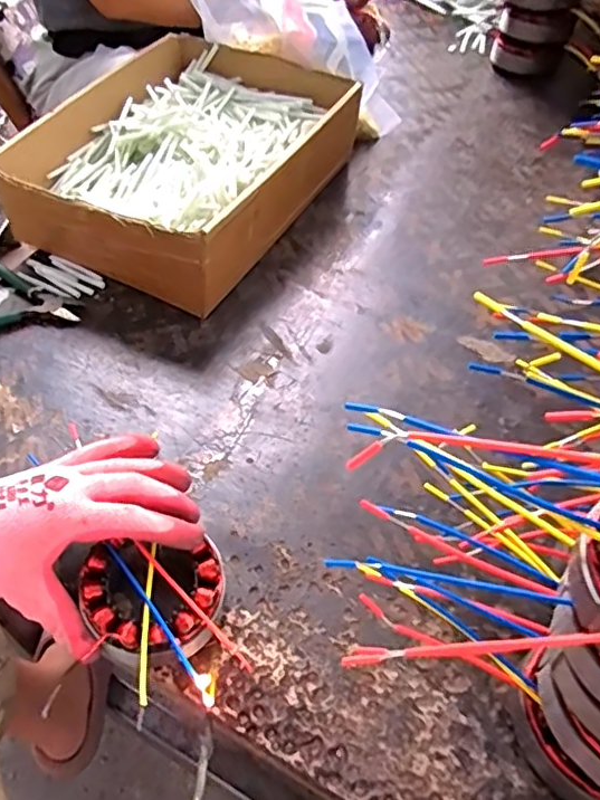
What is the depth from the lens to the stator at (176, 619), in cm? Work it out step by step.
Edges: (91, 547), (210, 707)
True span across the view ≈ 12.1 cm
Apparent span = sqrt((210 - 91)^2 + (707 - 547)^2) = 199 px
Focal length ≈ 630 px
Depth = focal length * true span / apparent span = 630 * 12.1 / 199 = 38.3 cm
